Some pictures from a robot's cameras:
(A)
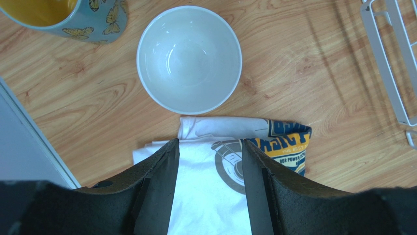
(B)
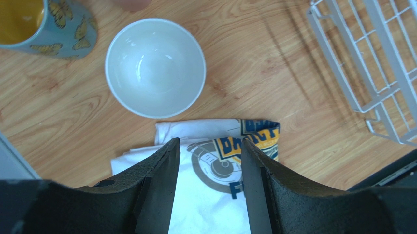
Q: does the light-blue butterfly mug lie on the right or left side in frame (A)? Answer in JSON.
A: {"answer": "left"}
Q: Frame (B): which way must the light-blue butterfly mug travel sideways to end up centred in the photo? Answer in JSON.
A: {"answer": "right"}
